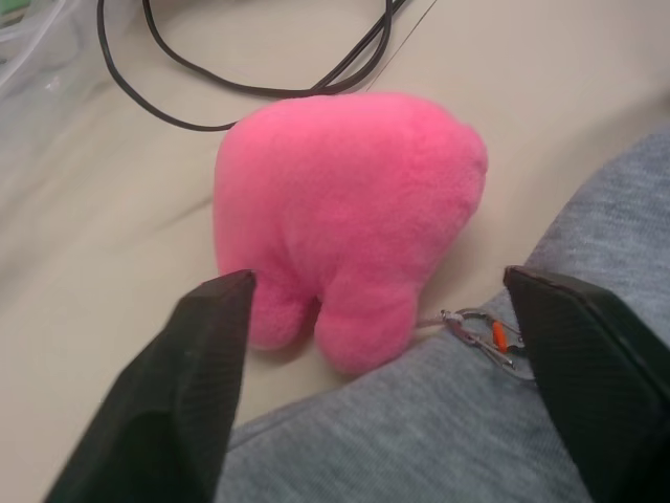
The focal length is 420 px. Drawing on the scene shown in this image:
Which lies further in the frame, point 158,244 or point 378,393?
point 158,244

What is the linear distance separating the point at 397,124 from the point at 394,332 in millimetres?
63

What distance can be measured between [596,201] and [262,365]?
0.424 ft

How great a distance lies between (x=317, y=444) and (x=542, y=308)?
6.3 cm

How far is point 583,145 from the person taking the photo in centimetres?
16.0

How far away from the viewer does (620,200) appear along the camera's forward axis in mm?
120

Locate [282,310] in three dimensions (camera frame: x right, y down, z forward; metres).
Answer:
(-0.019, 0.020, 0.147)

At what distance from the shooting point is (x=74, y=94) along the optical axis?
244 mm

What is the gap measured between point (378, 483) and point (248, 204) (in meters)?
0.09

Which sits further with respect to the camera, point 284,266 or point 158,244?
point 158,244

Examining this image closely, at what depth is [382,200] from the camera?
0.12 metres

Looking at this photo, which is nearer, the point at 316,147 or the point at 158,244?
the point at 316,147

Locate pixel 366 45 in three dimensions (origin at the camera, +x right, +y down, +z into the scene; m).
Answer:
(0.017, -0.111, 0.219)

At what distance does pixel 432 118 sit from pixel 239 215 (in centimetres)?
7.0

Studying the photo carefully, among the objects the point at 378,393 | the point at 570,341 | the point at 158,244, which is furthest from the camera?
the point at 158,244

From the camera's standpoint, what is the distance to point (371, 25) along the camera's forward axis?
8.82 inches

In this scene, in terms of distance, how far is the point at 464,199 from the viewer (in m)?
0.12

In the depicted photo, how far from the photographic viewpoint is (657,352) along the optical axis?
6.2 cm

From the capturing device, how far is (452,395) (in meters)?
0.10

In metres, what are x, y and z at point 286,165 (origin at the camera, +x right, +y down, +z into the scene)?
(-0.015, -0.028, 0.129)

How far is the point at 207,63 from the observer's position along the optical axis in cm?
25.2

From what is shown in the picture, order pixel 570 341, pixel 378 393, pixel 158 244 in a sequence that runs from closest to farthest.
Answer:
pixel 570 341 → pixel 378 393 → pixel 158 244
